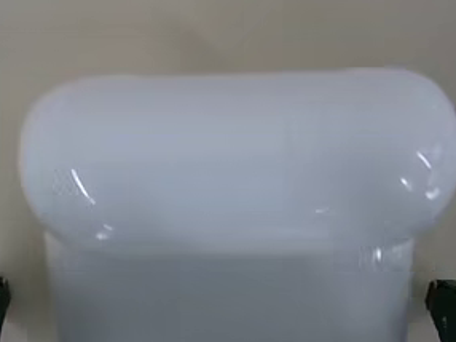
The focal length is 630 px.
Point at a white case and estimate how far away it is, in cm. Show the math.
Pixel: (236, 248)
Edge pixels: (47, 254), (414, 244)
Apparent span = sqrt((414 - 47)^2 + (254 - 244)^2) = 367 px
True span ≈ 4.8 cm
Depth = focal length * true span / apparent span = 630 * 4.8 / 367 = 8.2 cm
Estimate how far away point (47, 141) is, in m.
0.071
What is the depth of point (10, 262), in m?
0.098
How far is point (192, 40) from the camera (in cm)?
9.3
